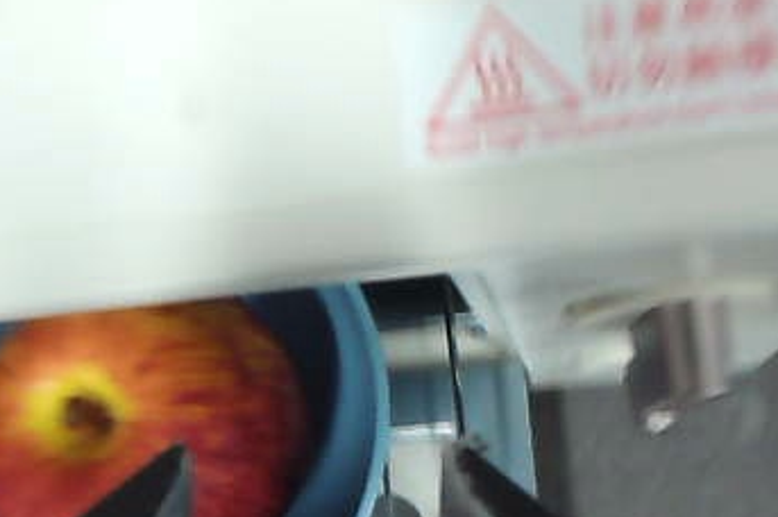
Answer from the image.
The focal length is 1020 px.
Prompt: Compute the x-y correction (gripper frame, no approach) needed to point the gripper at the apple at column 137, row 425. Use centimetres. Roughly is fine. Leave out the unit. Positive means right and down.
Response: (-4, 4)

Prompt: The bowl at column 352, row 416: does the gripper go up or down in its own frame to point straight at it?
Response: down

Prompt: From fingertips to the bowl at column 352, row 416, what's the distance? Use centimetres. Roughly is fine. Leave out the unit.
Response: 10

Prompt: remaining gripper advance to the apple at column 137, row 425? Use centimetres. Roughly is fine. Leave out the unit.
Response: 8

